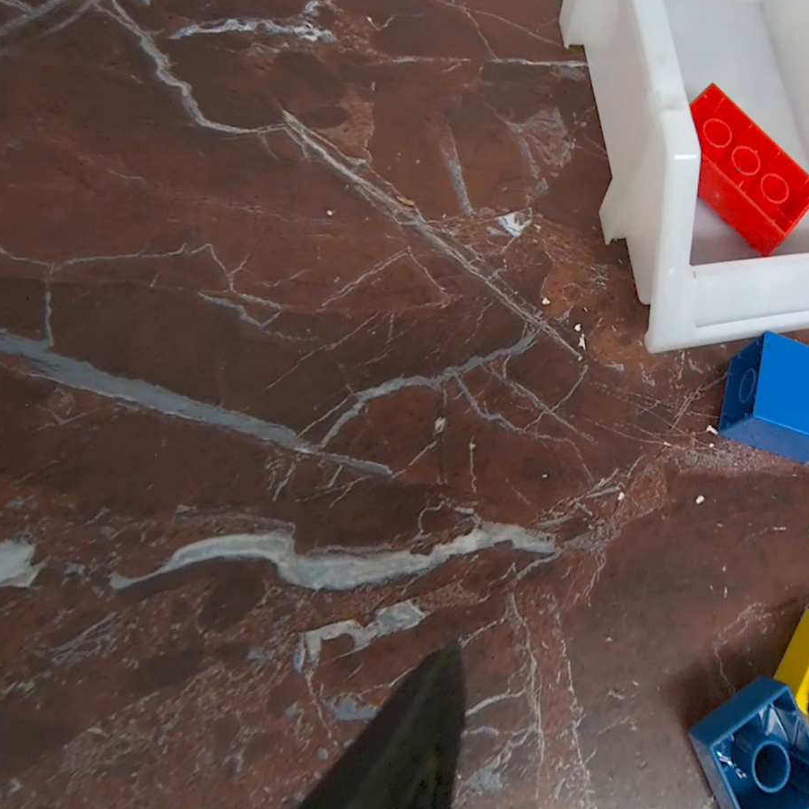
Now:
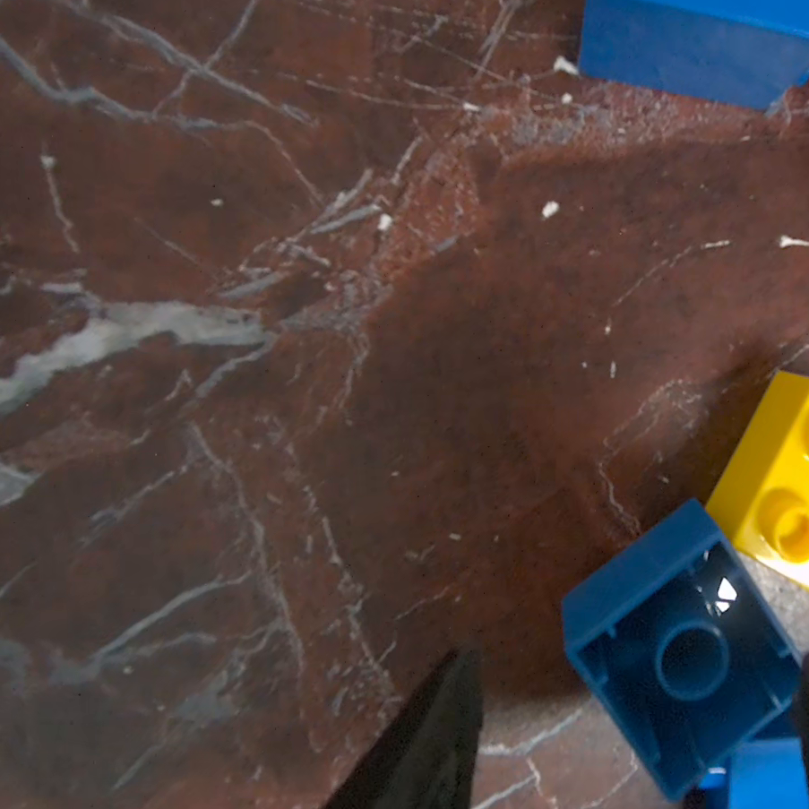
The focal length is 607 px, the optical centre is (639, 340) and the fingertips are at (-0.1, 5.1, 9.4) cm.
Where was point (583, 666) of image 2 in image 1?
[715, 757]
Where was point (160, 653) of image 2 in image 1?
[467, 738]
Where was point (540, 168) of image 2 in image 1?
[696, 478]
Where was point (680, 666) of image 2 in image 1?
[764, 769]
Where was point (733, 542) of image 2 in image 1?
[794, 696]
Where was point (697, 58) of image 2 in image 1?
[775, 436]
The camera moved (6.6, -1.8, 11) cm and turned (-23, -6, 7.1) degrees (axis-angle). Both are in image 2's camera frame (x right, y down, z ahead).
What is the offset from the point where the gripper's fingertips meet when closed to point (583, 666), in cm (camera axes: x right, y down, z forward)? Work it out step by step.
Same point in image 1: (715, 757)
Lens distortion: small
With the camera's turn undone = (715, 757) rotated by (23, 6, -7.1) degrees = (794, 455)
Disparity in x = 794 - 583 = 211 px
Pixels from centre = 794 - 639 = 155 px
Depth = (focal length × move right - pixels from centre × move ahead) / disparity = (607 × 6.6 - 155 × 11) / 211 = (4006.2 - 1705) / 211 = 2301.2 / 211 = 10.9 cm
Right of the camera ≈ -1.0 cm
Down from the camera ≈ 5.5 cm
From the fingertips = (right, down, depth) - fingertips = (-1.0, 5.5, 10.9) - (-0.1, 5.1, 9.4) = (-0.9, 0.4, 1.5) cm
Is that point where the fingertips would close? maybe
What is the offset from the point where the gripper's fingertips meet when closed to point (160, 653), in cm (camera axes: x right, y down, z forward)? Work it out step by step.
Same point in image 1: (467, 738)
Lens distortion: small
With the camera's turn undone = (467, 738) rotated by (23, 6, -7.1) degrees = (583, 457)
Disparity in x = 583 - 160 = 423 px
Pixels from centre = 583 - 639 = -56 px
Depth = (focal length × move right - pixels from centre × move ahead) / disparity = (607 × 6.6 - (-56) × 11) / 423 = (4006.2 - (-616)) / 423 = 4622.2 / 423 = 10.9 cm
Right of the camera ≈ -8.6 cm
Down from the camera ≈ 5.3 cm
From the fingertips = (right, down, depth) - fingertips = (-8.6, 5.3, 10.9) - (-0.1, 5.1, 9.4) = (-8.5, 0.2, 1.5) cm
Is that point where the fingertips would close? no
